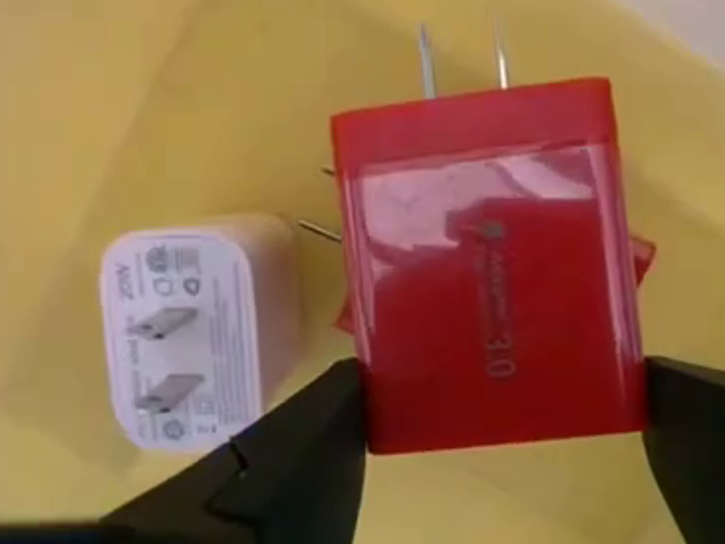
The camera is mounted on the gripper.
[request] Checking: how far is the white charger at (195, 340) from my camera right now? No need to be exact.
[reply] 12 centimetres
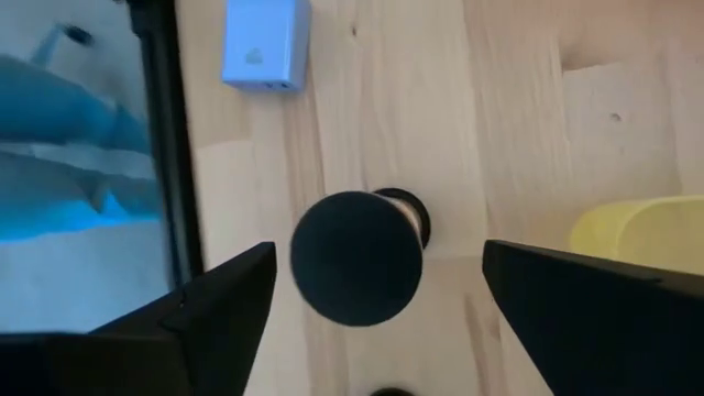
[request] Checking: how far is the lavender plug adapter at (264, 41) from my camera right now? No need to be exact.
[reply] 20 centimetres
